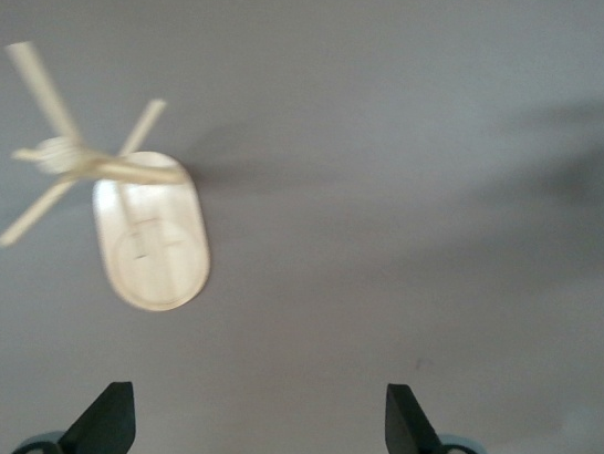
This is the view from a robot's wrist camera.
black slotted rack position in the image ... No black slotted rack in view.
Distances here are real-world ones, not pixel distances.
distance between the spot at pixel (282, 161) and the spot at pixel (358, 271) ... 19.8 cm.
rack position in the image ... (145, 227)
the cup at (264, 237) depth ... Not in this picture.
depth at the spot at pixel (280, 0) ... 59.9 cm.
